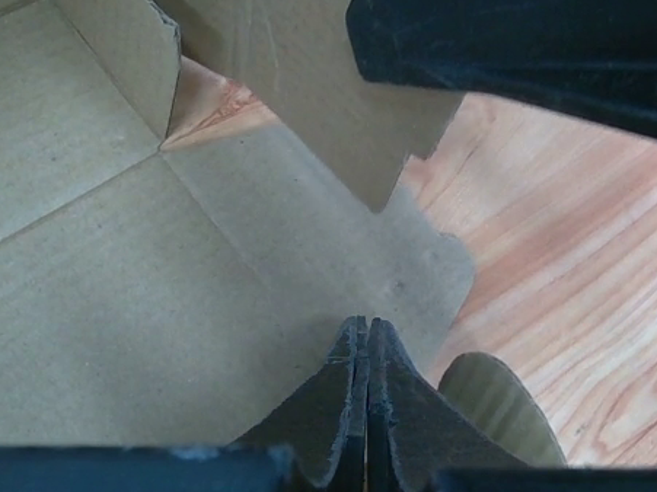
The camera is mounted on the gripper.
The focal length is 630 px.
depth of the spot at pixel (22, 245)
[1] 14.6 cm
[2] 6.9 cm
[1] 14.6 cm
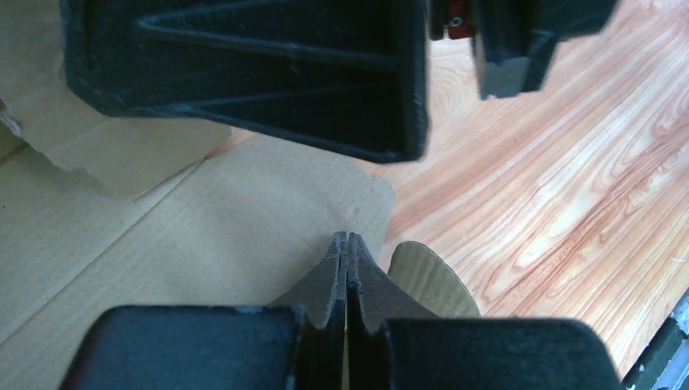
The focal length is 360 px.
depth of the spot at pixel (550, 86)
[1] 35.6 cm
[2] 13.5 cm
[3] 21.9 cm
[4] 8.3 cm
[3] 21.9 cm
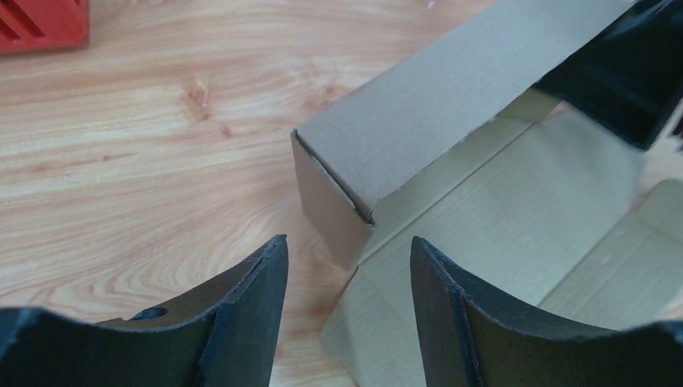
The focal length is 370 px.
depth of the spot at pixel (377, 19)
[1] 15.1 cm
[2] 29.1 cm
[2] 29.1 cm
